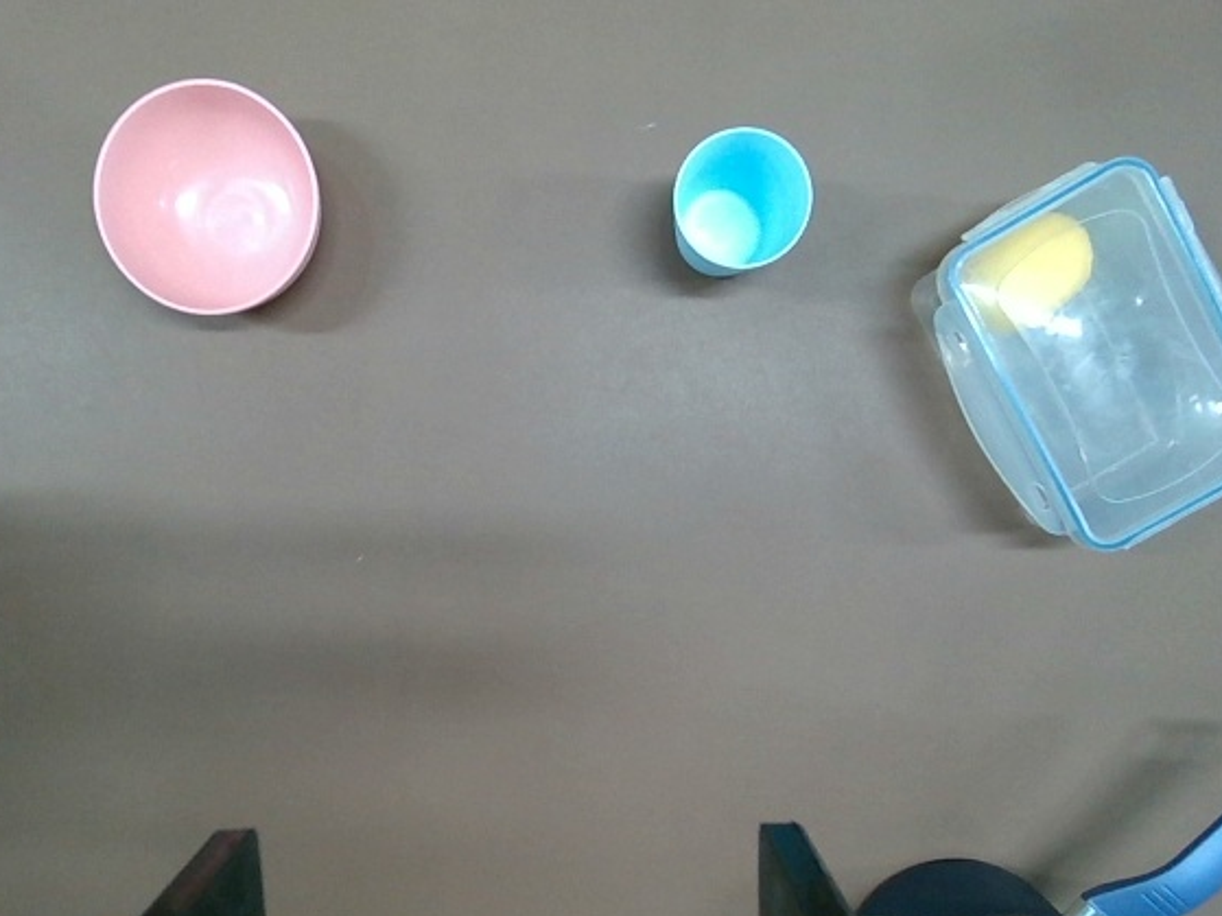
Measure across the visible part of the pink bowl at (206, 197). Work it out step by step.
Physical span ≈ 13.5 cm
Opposite edges: (128, 277), (286, 119)
Span in the image = √((286 - 128)² + (277 - 119)²) = 223 px
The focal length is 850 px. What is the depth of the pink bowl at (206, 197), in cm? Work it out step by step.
Distance from the camera = focal length · physical span / span in the image = 850 · 13.5 / 223 = 51.5 cm
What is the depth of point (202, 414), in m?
0.569
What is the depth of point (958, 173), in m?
0.546
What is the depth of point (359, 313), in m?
0.561
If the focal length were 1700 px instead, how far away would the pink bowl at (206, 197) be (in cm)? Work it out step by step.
Distance from the camera = focal length · physical span / span in the image = 1700 · 13.5 / 223 = 102.9 cm
